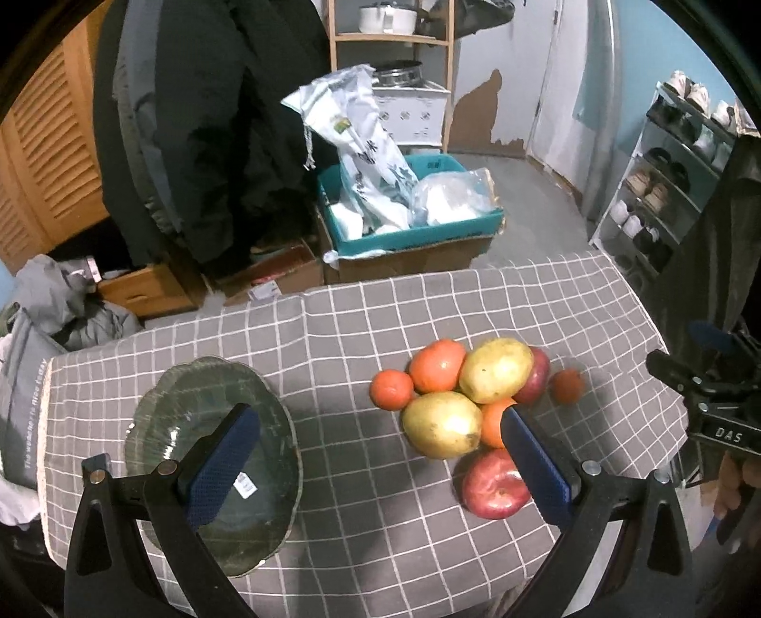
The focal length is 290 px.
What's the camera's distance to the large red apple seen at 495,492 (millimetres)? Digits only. 214
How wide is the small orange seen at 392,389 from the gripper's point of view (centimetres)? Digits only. 4.5
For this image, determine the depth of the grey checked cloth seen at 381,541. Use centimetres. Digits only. 22.1
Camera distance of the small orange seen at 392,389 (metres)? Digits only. 0.285
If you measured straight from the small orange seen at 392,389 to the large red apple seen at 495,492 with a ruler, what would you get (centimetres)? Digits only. 14.3
